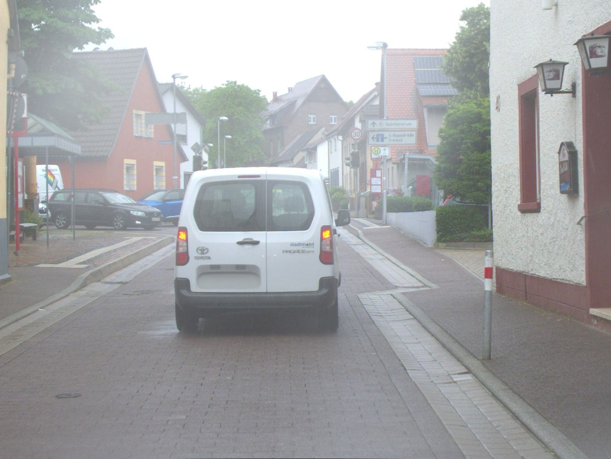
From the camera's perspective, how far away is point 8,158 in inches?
798

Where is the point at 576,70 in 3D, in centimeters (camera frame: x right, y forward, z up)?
(279, 1352, 163)

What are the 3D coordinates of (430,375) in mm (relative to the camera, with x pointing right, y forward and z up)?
(1069, 11261, -1243)

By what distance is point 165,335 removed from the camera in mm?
14088

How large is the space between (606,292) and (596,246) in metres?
0.48

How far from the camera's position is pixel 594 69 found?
13086 millimetres

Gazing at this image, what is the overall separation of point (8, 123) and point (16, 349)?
25.2 feet

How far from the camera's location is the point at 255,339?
45.1ft

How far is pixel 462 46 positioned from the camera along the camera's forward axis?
51.5 metres

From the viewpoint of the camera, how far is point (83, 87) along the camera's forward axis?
35.6 meters

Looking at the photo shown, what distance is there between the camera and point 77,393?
413 inches

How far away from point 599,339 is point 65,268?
41.6ft

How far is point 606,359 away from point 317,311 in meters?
3.48

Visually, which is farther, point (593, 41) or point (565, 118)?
point (565, 118)

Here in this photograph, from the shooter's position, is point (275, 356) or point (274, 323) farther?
point (274, 323)

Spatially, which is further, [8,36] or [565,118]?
[8,36]

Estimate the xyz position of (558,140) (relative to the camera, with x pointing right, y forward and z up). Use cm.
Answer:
(284, 1471, 99)

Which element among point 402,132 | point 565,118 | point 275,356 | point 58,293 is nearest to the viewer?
point 275,356

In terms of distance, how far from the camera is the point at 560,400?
30.7 feet

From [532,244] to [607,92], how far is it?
392 centimetres

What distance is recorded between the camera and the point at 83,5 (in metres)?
37.7

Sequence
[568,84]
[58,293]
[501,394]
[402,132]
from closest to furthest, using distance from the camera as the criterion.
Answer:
[501,394], [568,84], [58,293], [402,132]

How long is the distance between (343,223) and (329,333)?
46.7 inches
